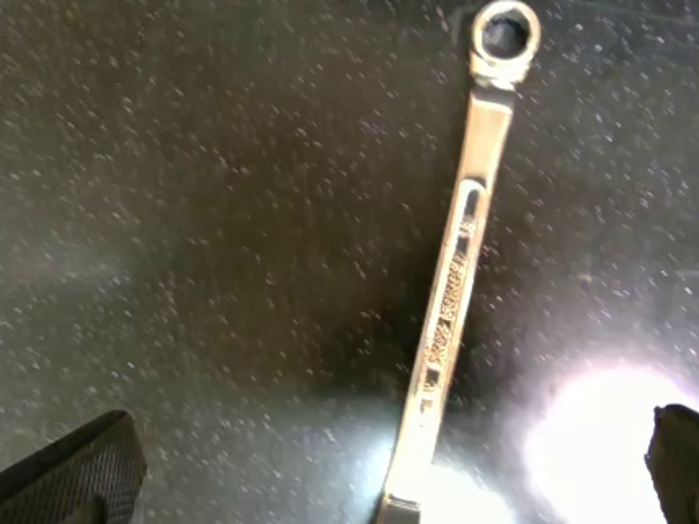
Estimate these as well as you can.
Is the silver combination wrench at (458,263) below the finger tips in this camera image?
No.
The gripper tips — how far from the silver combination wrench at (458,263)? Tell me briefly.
Estimated at 8.5 centimeters.
